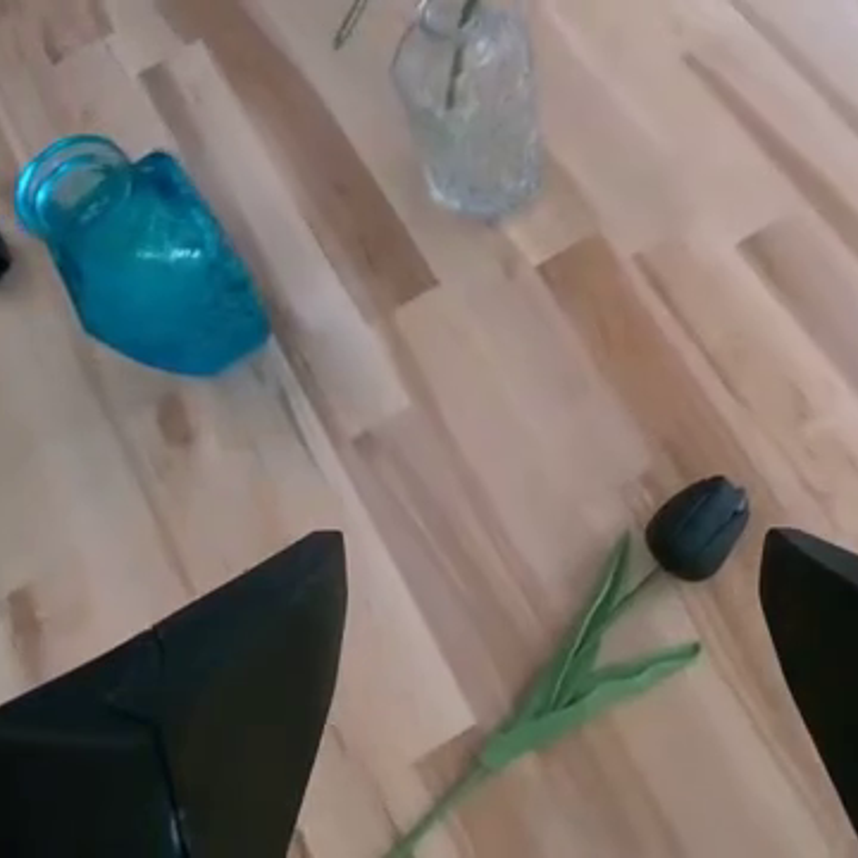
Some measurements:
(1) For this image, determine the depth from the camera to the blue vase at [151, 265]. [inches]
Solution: About 12.3 inches from the camera.
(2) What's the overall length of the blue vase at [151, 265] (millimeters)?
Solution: I make the blue vase at [151, 265] about 121 millimeters.
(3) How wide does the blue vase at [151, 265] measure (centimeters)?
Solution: It's about 6.5 centimeters across.
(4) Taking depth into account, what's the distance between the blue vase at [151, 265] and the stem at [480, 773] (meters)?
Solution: Estimated: 0.251 meters.
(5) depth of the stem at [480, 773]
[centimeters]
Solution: Looks like 33.1 centimeters.
